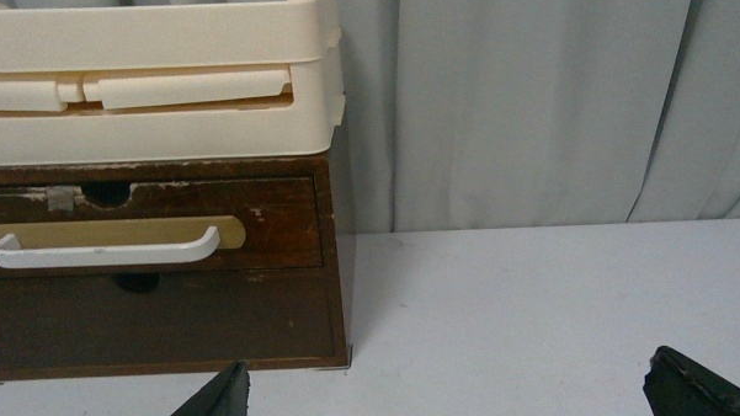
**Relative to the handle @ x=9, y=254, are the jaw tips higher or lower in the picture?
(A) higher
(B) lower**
(B) lower

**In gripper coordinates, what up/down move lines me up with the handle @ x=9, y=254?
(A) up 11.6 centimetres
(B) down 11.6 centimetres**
(B) down 11.6 centimetres

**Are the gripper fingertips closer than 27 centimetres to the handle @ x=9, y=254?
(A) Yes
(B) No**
(B) No

